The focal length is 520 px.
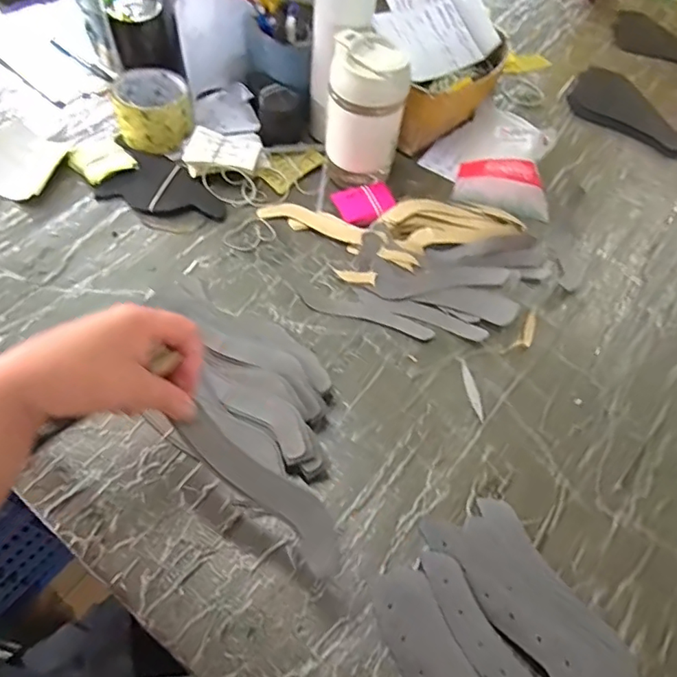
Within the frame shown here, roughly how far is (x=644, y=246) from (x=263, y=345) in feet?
1.554

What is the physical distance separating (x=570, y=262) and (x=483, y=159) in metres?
0.165

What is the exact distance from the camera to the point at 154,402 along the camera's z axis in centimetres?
35.3

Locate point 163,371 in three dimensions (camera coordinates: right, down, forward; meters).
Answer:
(-0.122, 0.023, 0.366)

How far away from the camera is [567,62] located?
2.680 feet

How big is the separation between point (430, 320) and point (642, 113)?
0.512 meters

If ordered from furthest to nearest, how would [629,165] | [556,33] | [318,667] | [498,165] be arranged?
[556,33]
[629,165]
[498,165]
[318,667]

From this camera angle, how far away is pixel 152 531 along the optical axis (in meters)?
0.415

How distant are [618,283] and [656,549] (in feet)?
0.937

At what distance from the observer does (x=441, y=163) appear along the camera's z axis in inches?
26.52

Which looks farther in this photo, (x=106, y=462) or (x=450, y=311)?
(x=450, y=311)

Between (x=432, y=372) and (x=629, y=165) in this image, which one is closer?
(x=432, y=372)

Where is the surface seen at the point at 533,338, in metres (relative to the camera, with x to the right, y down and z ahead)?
(0.203, 0.000, 0.545)

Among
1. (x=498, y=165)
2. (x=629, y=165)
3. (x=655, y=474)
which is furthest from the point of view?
(x=629, y=165)

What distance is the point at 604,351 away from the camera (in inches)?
21.31

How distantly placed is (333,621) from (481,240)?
41.3cm

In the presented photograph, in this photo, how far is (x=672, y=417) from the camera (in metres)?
0.507

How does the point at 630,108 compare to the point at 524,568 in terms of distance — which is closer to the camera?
the point at 524,568

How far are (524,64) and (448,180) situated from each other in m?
0.302

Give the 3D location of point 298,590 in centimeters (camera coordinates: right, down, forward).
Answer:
(-3.1, 19.2, 40.0)

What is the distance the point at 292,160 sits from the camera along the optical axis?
25.38 inches

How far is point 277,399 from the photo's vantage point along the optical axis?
0.456 metres

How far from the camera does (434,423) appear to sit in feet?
1.592
